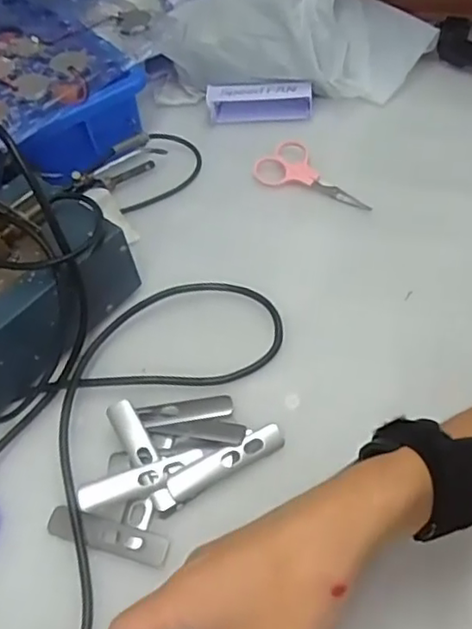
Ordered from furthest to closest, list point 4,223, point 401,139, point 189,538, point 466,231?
1. point 401,139
2. point 466,231
3. point 4,223
4. point 189,538

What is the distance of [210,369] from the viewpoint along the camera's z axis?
0.443 metres

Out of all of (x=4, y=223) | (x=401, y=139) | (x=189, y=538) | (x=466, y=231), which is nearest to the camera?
(x=189, y=538)

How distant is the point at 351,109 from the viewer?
597 mm

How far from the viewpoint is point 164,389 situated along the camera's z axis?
0.435m

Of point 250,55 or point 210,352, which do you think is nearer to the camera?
point 210,352

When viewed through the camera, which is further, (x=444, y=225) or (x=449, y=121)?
(x=449, y=121)

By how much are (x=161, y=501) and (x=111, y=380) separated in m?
0.094

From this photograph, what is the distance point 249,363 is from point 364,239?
146 millimetres

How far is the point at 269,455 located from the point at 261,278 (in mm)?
140

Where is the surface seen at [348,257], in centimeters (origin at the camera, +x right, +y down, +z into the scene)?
(8.8, -4.5, 49.0)

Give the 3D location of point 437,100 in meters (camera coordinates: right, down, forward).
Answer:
(0.197, -0.210, 0.604)

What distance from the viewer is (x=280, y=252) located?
493mm

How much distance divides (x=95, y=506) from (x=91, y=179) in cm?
28.5

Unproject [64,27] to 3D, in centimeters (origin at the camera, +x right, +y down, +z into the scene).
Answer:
(-16.0, -26.8, 58.5)

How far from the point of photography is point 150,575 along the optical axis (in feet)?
1.215

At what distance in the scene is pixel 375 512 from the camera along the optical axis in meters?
0.275

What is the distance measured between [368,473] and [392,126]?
1.288ft

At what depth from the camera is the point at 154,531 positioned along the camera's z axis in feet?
1.256

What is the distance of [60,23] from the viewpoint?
1.945 feet

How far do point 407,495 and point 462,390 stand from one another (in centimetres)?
16.1

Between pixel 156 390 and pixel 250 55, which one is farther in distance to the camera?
pixel 250 55

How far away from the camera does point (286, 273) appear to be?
48.0 cm
